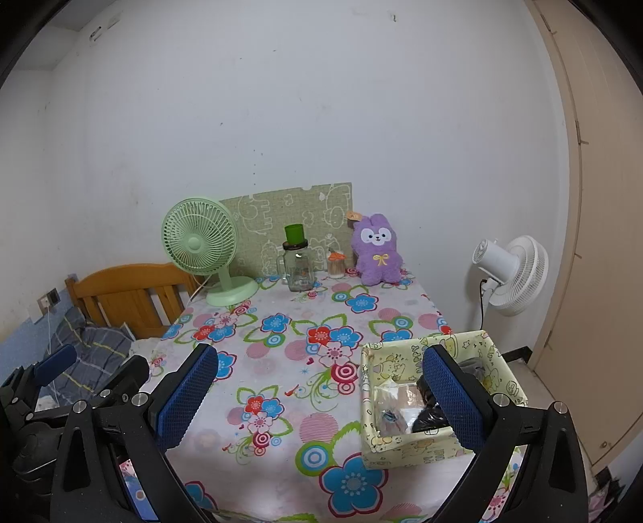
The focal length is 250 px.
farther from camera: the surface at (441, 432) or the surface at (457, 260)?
the surface at (457, 260)
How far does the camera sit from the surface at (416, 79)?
22.3 inches
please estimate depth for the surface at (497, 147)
25.2 inches
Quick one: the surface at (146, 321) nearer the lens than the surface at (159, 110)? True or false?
false
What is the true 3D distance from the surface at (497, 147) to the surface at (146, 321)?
62.9 inches
